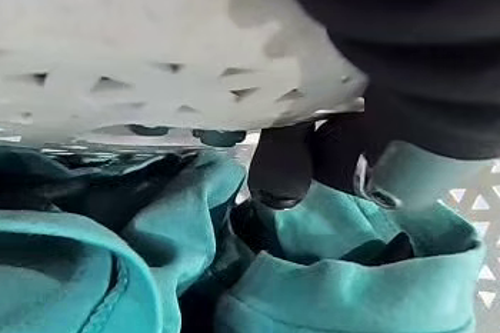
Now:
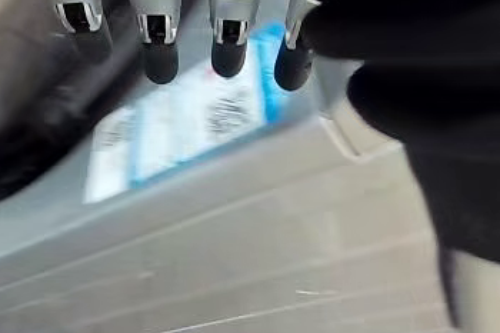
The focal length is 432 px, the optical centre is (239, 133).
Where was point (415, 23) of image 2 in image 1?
on the gripper
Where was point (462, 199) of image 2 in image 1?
on the gripper
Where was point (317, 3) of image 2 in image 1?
on the gripper
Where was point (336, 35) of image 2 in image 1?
on the gripper
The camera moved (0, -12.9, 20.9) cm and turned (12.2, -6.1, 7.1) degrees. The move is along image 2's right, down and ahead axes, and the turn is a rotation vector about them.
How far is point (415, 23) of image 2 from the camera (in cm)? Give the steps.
Match in image 1: it moves with the camera, so can't triangulate
Estimated depth ≈ 5.7 cm
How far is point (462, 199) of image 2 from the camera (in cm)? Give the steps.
Match in image 1: it moves with the camera, so can't triangulate
Estimated depth ≈ 7.3 cm
